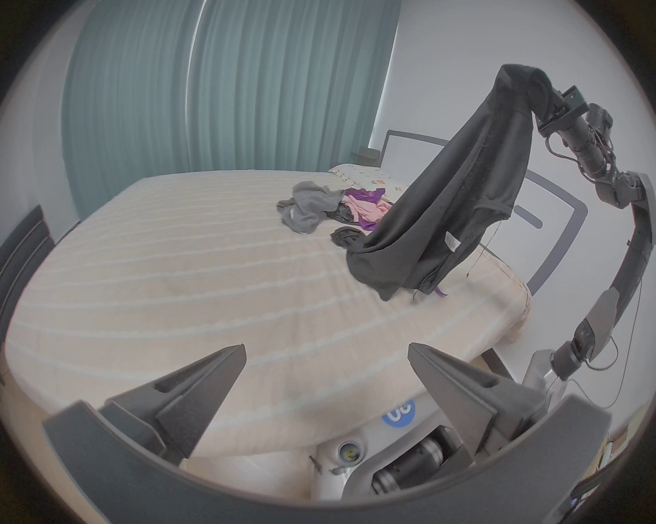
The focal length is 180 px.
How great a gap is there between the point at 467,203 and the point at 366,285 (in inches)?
10.45

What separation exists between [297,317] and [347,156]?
183.2cm

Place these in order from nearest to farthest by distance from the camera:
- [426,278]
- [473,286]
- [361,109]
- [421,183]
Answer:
[421,183]
[426,278]
[473,286]
[361,109]

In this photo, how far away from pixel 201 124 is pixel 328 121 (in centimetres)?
111.3

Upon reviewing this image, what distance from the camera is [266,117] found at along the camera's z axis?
1.186 m

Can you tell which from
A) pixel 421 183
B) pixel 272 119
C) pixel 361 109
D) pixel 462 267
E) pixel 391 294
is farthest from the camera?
pixel 361 109

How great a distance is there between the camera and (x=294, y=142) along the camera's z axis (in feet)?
4.589

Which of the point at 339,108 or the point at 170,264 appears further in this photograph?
the point at 339,108

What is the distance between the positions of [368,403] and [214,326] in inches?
10.80

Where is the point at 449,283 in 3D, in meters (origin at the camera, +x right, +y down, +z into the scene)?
(0.361, 0.065, 0.459)

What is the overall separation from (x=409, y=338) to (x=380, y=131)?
5.860ft

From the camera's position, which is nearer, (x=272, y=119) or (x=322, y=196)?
(x=322, y=196)

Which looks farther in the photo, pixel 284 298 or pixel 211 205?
pixel 211 205

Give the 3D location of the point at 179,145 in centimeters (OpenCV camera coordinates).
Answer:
(-125.3, -99.2, 105.4)

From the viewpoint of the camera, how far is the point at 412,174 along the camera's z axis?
3.601 ft

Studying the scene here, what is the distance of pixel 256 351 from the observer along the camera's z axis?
245 mm

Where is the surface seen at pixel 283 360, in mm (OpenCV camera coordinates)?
(-67, 149, 243)

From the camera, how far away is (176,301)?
0.273 meters

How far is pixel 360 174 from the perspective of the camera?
41.73 inches

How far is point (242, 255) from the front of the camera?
0.411 m

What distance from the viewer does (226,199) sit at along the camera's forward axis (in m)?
0.661

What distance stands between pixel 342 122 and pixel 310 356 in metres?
1.882

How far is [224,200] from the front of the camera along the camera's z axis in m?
0.652
